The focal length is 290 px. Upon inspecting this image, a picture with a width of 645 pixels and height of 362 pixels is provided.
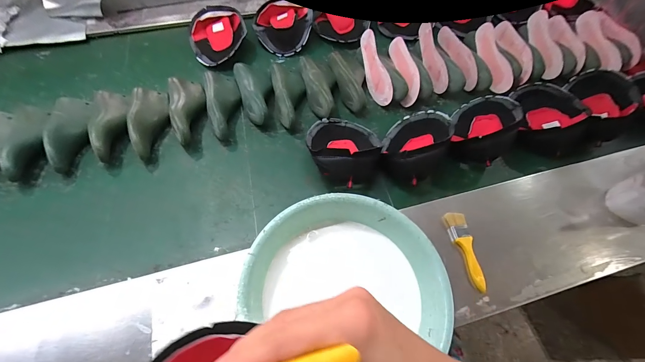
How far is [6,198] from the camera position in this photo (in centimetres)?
64.1

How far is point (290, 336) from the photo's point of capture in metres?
0.15

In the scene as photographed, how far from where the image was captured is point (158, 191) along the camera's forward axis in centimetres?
65.0

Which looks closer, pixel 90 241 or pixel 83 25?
pixel 90 241

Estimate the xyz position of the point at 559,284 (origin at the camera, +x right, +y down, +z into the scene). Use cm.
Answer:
(45.5, 19.8, 55.8)

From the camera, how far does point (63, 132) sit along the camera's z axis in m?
0.66

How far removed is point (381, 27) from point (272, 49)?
0.36 metres

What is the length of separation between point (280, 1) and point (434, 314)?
0.97 metres

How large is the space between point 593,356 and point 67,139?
6.054ft

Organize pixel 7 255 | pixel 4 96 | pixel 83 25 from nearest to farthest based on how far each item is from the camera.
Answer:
pixel 7 255
pixel 4 96
pixel 83 25

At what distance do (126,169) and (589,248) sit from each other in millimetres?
1095

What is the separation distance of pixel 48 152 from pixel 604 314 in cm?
179.0

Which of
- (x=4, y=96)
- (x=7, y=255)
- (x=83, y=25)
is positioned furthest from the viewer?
(x=83, y=25)

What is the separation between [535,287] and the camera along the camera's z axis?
1.813 feet

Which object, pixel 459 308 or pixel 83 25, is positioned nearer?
pixel 459 308

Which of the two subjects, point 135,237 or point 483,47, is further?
point 483,47

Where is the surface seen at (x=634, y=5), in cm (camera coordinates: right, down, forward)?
(90.8, -51.1, 84.5)

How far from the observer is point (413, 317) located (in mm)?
476

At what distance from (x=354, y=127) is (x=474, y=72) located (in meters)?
0.39

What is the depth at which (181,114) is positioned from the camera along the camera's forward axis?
669mm

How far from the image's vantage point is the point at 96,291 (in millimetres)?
516

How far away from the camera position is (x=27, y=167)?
2.140 feet

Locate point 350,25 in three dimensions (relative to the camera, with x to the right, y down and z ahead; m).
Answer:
(0.089, -0.488, 0.912)
